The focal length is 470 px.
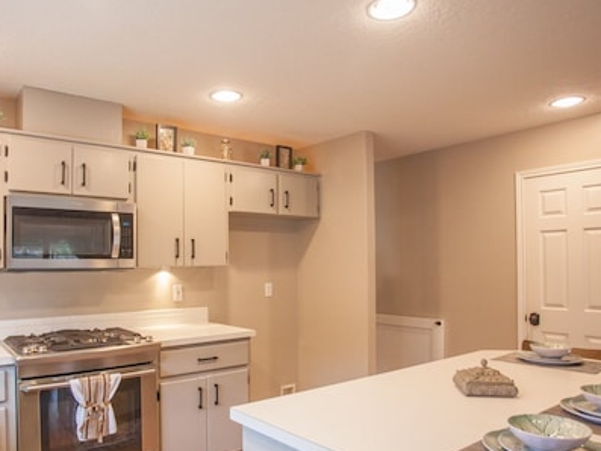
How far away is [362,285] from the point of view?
146 inches

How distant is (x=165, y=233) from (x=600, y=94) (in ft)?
9.36

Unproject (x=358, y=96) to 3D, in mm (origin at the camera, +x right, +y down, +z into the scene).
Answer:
(334, -782, 3022)

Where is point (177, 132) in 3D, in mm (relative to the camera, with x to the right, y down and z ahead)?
(-922, -687, 3490)

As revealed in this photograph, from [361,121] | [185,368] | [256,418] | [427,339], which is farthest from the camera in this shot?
[427,339]

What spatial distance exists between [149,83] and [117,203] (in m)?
0.73

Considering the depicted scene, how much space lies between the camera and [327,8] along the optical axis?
78.5 inches

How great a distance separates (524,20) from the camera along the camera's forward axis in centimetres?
219

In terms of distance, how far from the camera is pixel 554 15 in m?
2.17

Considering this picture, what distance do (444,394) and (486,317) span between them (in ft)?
8.46

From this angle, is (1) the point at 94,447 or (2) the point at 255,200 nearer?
(1) the point at 94,447

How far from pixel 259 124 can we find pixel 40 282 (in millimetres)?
1889

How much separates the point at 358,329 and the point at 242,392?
1062 millimetres

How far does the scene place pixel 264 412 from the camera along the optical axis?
140 cm

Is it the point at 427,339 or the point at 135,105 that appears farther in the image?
the point at 427,339

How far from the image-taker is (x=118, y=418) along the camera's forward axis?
2518 millimetres

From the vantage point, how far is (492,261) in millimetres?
4072

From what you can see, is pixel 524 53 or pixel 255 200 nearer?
pixel 524 53

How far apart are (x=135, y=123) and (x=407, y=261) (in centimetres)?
278

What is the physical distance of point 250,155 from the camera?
4.05 m

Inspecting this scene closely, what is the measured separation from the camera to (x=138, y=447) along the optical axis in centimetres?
256

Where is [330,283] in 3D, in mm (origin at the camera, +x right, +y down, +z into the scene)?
(237, 493, 3973)

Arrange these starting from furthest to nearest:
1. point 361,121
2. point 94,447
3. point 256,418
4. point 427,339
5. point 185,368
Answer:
point 427,339 → point 361,121 → point 185,368 → point 94,447 → point 256,418
